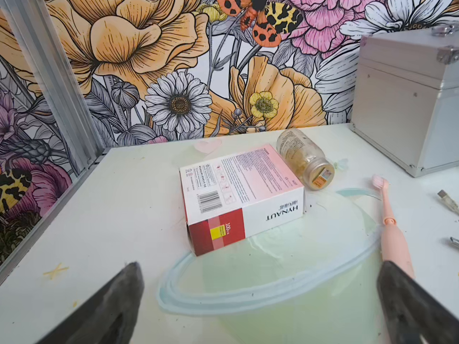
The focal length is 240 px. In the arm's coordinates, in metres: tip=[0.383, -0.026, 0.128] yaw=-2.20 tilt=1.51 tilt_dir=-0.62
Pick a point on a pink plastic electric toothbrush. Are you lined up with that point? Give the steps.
Pink plastic electric toothbrush: pixel (393, 242)
Spot straight below the gripper: below the image
Error right in the image ≈ 0.122 m
Error up in the image ≈ 0.100 m
Image right, in the arm's axes = (cos(yaw), sin(yaw)) = (cos(-2.20), sin(-2.20)) = (-0.589, -0.808)
Image up, in the arm's axes = (-sin(yaw), cos(yaw)) = (0.808, -0.589)
Move = error right × image right + error up × image up = 0.122 × (-0.589, -0.808) + 0.100 × (0.808, -0.589) = (0.009, -0.157) m
Target = tip + move = (0.383, -0.026) + (0.009, -0.157) = (0.392, -0.183) m
Length of the move = √(0.009² + (-0.157)²) = 0.157 m
Lined up (within 0.02 m)? 0.157 ≥ 0.02, so no
